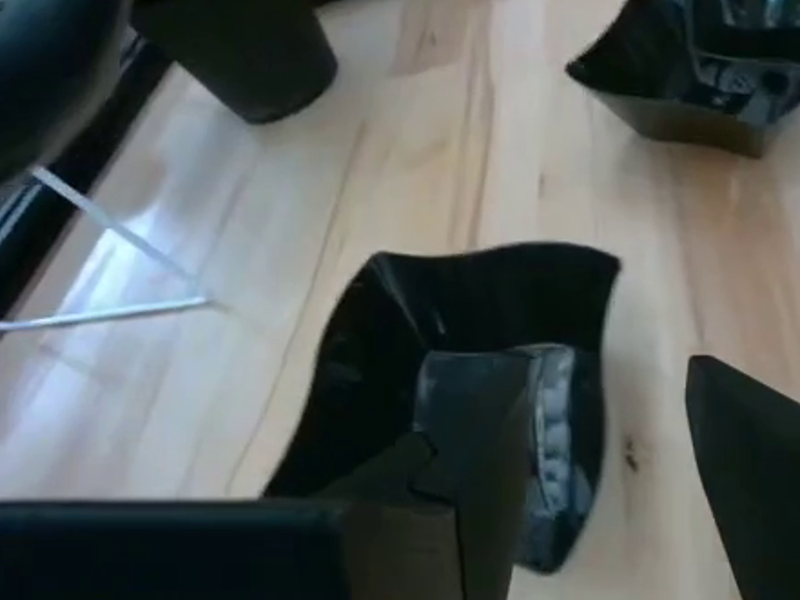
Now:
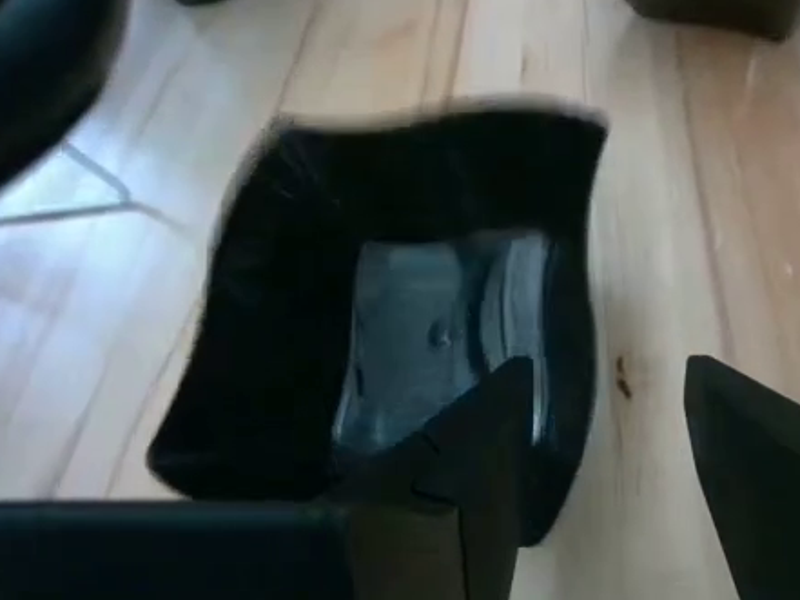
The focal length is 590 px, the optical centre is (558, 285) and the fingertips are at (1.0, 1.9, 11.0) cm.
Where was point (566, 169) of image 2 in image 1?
[588, 292]
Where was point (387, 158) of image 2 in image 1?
[448, 278]
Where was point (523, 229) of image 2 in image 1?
[553, 342]
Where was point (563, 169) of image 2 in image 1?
[585, 292]
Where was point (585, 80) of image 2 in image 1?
[593, 194]
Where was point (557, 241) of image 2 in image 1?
[580, 353]
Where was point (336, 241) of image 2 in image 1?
[407, 349]
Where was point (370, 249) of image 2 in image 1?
[432, 357]
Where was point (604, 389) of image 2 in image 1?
[614, 462]
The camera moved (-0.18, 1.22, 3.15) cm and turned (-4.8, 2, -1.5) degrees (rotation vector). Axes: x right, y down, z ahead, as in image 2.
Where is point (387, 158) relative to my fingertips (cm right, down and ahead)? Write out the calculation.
Match in image 1: (448, 278)
Lens distortion: small
Without the rotation = (448, 278) rotated by (4.8, -2, 1.5) degrees = (427, 225)
Parallax in y = 225 − 158 = 67 px
Pixels from centre = 225 − 285 = -60 px
Depth = (focal length × move down − pixels from centre × move ahead) ÷ parallax = (590 × 1.22 − (-60) × 3.15) ÷ 67 = (719.8 − (-189)) ÷ 67 = 908.8 ÷ 67 = 13.6 cm
Right of the camera = (x − centre x) × depth ÷ focal length = (387 − 558) × 13.6 ÷ 590 = -3.9 cm
Down from the camera = (y − centre y) × depth ÷ focal length = (158 − 285) × 13.6 ÷ 590 = -2.9 cm
From the fingertips = (right, down, depth) − fingertips = (-3.9, -2.9, 13.6) − (1.0, 1.9, 11.0) = (-4.9, -4.8, 2.6) cm
Would closing now pinch that exact spot? no
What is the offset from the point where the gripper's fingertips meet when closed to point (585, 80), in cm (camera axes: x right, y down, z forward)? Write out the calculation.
Match in image 1: (593, 194)
Lens distortion: small
Without the rotation = (593, 194) rotated by (4.8, -2, 1.5) degrees = (576, 143)
Parallax in y = 143 − 80 = 63 px
Pixels from centre = 143 − 285 = -142 px
Depth = (focal length × move down − pixels from centre × move ahead) ÷ parallax = (590 × 1.22 − (-142) × 3.15) ÷ 63 = (719.8 − (-447.3)) ÷ 63 = 1167.1 ÷ 63 = 18.5 cm
Right of the camera = (x − centre x) × depth ÷ focal length = (585 − 558) × 18.5 ÷ 590 = 0.8 cm
Down from the camera = (y − centre y) × depth ÷ focal length = (80 − 285) × 18.5 ÷ 590 = -6.4 cm
From the fingertips = (right, down, depth) − fingertips = (0.8, -6.4, 18.5) − (1.0, 1.9, 11.0) = (-0.2, -8.3, 7.5) cm
Would closing now pinch that exact spot? no
